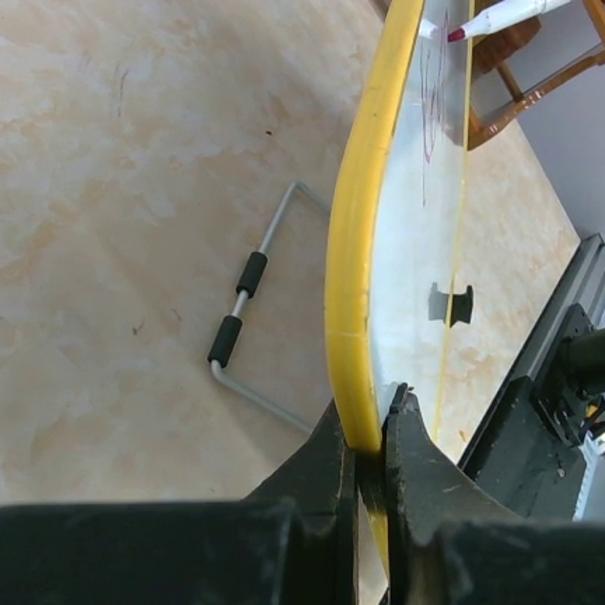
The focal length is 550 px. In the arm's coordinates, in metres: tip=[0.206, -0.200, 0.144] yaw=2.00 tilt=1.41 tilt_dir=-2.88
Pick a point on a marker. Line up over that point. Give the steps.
Marker: at (492, 21)
Where the gripper would land: (165, 482)
Error right in the picture ≈ 0.015 m
Error up in the picture ≈ 0.134 m
Picture right, in the arm's axes = (cos(yaw), sin(yaw)) = (cos(2.00), sin(2.00)) = (-0.416, 0.909)
Picture up, in the arm's axes = (-sin(yaw), cos(yaw)) = (-0.909, -0.416)
Move = error right × picture right + error up × picture up = 0.015 × (-0.416, 0.909) + 0.134 × (-0.909, -0.416) = (-0.128, -0.042) m
Target = tip + move = (0.206, -0.200) + (-0.128, -0.042) = (0.078, -0.242) m
Length of the move = √((-0.128)² + (-0.042)²) = 0.135 m
Already lined up (within 0.02 m)? 0.135 ≥ 0.02, so no
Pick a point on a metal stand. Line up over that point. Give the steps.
Metal stand: at (227, 336)
Where the gripper would land: (165, 482)
Error right in the picture ≈ 0.018 m
Error up in the picture ≈ 0.074 m
Picture right, in the arm's axes = (cos(yaw), sin(yaw)) = (cos(2.00), sin(2.00)) = (-0.416, 0.909)
Picture up, in the arm's axes = (-sin(yaw), cos(yaw)) = (-0.909, -0.416)
Move = error right × picture right + error up × picture up = 0.018 × (-0.416, 0.909) + 0.074 × (-0.909, -0.416) = (-0.075, -0.014) m
Target = tip + move = (0.206, -0.200) + (-0.075, -0.014) = (0.131, -0.214) m
Length of the move = √((-0.075)² + (-0.014)²) = 0.076 m
Already lined up (within 0.02 m)? 0.076 ≥ 0.02, so no
